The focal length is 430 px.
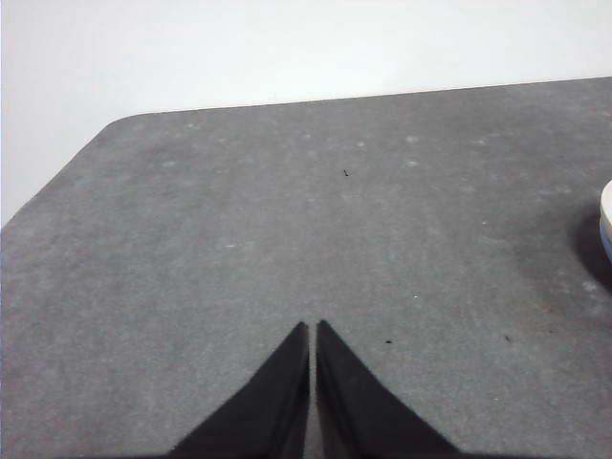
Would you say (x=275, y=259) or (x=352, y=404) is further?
(x=275, y=259)

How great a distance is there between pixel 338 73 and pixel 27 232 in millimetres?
481

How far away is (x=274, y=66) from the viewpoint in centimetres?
67.1

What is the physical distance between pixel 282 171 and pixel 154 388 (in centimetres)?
29.3

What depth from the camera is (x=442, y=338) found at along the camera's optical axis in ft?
0.888

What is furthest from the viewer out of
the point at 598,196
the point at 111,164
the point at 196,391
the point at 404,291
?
the point at 111,164

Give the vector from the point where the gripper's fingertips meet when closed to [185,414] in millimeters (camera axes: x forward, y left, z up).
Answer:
(114, 71, -71)

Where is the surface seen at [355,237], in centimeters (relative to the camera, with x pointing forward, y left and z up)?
(37.2, -3.6, -0.7)

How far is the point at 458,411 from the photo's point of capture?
0.228 metres

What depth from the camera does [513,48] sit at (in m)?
0.680

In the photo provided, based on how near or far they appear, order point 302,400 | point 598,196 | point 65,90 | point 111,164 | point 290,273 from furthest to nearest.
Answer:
point 65,90 → point 111,164 → point 598,196 → point 290,273 → point 302,400

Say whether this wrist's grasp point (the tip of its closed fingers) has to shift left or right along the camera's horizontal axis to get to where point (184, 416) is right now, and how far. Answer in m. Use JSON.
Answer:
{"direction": "left", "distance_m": 0.071}

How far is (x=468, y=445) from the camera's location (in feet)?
0.698

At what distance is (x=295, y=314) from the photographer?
0.975ft

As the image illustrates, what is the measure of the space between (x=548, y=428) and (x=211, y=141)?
1.638 feet

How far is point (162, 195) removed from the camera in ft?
1.507

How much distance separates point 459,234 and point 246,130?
0.362 metres

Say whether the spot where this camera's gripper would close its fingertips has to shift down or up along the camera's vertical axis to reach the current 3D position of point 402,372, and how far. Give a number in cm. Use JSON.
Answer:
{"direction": "down", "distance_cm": 5.3}

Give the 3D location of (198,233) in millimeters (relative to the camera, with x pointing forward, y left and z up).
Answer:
(392, 104, -3)

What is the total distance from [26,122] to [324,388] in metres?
0.762

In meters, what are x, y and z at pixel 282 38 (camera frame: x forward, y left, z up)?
(0.650, 0.046, 0.286)

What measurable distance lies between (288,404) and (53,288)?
32.1cm

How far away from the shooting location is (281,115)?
0.662 meters

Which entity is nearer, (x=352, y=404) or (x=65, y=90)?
(x=352, y=404)

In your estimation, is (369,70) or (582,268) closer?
(582,268)

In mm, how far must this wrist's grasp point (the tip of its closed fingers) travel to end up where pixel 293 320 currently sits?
172

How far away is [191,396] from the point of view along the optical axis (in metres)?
0.247
